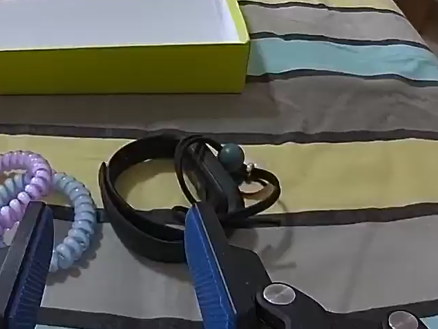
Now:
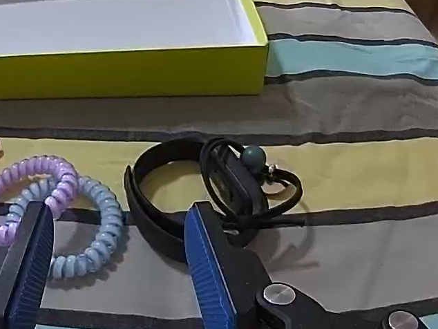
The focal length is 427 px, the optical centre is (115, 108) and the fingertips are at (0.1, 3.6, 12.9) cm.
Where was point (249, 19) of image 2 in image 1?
[232, 17]
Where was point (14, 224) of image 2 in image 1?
out of view
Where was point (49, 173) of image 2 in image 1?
[24, 169]
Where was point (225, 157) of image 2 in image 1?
[202, 155]
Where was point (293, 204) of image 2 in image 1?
[270, 203]
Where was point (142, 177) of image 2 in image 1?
[117, 174]
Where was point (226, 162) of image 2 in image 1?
[203, 160]
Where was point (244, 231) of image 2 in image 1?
[225, 230]
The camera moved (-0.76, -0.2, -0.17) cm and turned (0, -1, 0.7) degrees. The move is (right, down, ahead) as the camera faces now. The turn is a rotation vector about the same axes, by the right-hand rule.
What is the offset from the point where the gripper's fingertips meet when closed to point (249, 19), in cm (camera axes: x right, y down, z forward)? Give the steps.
Same point in image 1: (232, 17)
Lens distortion: too large to triangulate
Estimated depth ≈ 25.6 cm
Right of the camera ≈ 8.5 cm
Down from the camera ≈ -5.6 cm
From the fingertips = (right, down, depth) − fingertips = (8.5, -5.6, 25.6) − (0.1, 3.6, 12.9) = (8.4, -9.2, 12.7) cm
Between the fingers? no
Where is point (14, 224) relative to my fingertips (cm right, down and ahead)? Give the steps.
Same point in image 1: out of view, so can't triangulate
Estimated depth ≈ 16.8 cm
Right of the camera ≈ -4.2 cm
Down from the camera ≈ 4.8 cm
From the fingertips = (right, down, depth) − fingertips = (-4.2, 4.8, 16.8) − (0.1, 3.6, 12.9) = (-4.3, 1.2, 3.9) cm
Between the fingers? no
